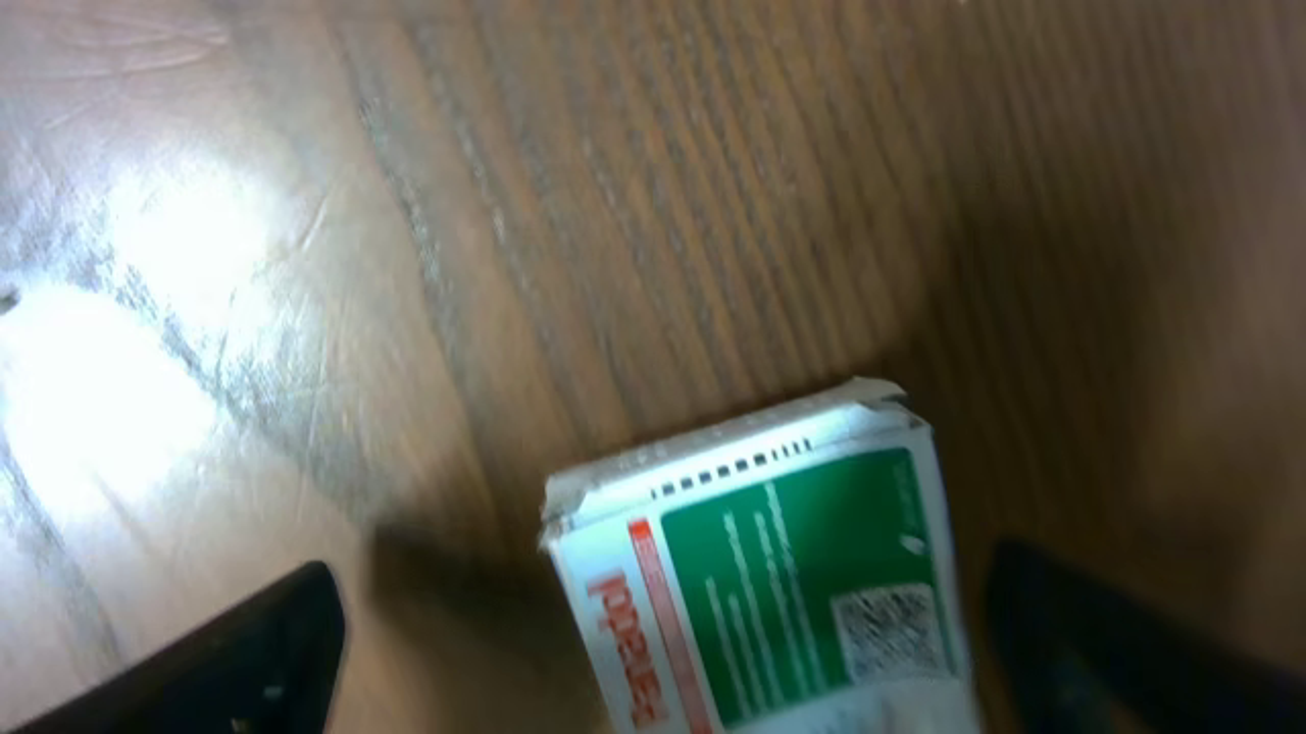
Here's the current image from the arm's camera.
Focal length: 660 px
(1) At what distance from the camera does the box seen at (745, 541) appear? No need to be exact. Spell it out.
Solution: three inches
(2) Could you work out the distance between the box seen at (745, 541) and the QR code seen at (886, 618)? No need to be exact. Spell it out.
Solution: one inch
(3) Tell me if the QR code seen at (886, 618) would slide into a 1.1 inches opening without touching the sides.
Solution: yes
